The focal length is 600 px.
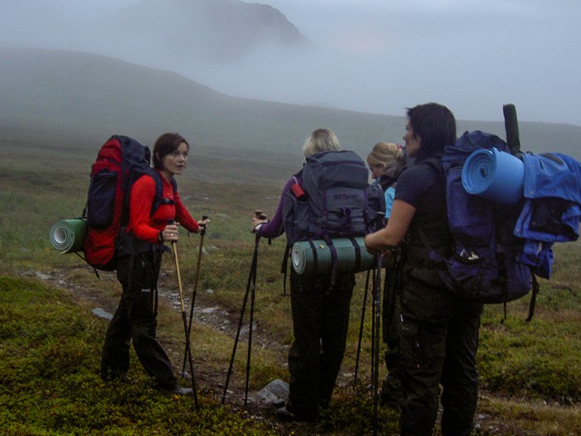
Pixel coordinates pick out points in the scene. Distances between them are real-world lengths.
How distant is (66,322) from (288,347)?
3.87 m

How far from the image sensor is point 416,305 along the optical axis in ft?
16.6

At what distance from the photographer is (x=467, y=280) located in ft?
15.6

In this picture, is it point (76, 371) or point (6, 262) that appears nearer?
point (76, 371)

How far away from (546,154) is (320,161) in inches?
81.3

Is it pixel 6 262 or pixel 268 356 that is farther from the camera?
pixel 6 262

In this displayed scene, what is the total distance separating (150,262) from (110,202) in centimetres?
78

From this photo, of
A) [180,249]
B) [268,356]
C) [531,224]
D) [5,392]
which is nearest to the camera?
[531,224]

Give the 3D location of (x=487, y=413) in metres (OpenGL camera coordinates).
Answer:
(2.28, -2.27, -7.04)

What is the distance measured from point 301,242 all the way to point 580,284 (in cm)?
1641

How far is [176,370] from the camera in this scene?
814cm

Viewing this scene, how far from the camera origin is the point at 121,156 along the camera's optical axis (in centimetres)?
633

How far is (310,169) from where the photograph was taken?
600 cm

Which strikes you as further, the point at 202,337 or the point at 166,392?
the point at 202,337

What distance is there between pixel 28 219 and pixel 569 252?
966 inches

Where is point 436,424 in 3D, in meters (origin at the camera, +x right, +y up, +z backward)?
(1.63, -2.33, -6.79)

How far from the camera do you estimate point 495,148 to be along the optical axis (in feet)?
15.7

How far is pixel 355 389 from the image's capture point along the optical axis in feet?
24.8

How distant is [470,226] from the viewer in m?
4.74

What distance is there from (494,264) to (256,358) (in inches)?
208

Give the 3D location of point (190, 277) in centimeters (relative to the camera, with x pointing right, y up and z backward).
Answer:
(-271, -160, -1589)

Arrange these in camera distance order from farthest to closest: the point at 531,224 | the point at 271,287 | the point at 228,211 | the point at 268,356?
1. the point at 228,211
2. the point at 271,287
3. the point at 268,356
4. the point at 531,224

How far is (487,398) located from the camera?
7.74m
